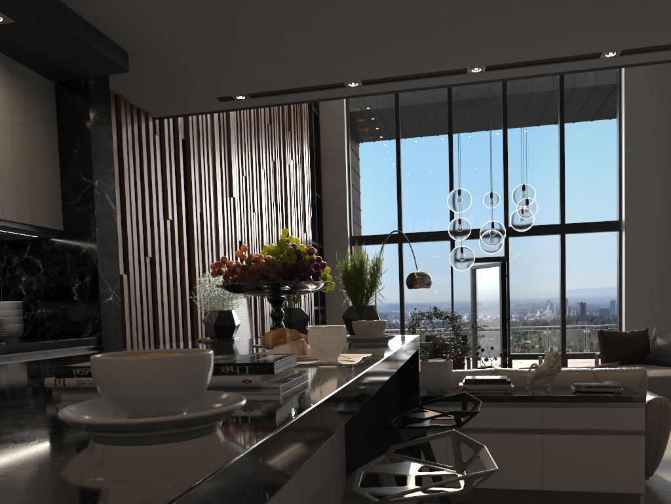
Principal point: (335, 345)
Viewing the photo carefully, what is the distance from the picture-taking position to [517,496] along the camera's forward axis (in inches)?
141

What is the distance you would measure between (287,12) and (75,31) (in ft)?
3.19

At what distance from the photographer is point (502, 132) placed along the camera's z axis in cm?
926

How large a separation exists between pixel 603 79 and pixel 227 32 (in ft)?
26.5

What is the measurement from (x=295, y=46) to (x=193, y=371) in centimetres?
301

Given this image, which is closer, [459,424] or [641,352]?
[459,424]

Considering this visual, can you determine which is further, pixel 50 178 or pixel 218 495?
pixel 50 178

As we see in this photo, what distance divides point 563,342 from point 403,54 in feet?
23.0

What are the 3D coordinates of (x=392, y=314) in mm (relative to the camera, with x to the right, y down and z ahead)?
(971, -539, 9820)

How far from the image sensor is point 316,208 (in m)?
9.66

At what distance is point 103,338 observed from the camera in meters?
3.18

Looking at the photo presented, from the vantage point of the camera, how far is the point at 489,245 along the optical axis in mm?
5461

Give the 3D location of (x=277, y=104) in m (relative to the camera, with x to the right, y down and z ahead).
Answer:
(-0.39, -1.62, 3.85)

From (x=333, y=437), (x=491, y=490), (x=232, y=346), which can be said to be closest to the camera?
(x=232, y=346)

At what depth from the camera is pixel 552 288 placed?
9.25m

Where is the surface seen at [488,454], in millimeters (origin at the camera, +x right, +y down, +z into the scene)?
(303, 215, 1136)

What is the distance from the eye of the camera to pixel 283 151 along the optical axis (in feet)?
23.0

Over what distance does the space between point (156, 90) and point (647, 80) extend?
7965 mm

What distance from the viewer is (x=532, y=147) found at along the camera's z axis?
9177 millimetres

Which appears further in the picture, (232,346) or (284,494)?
(232,346)

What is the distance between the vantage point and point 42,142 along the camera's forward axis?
304cm

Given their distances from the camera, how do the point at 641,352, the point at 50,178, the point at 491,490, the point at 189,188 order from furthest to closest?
the point at 641,352 → the point at 189,188 → the point at 491,490 → the point at 50,178

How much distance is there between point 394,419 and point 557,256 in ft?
27.4
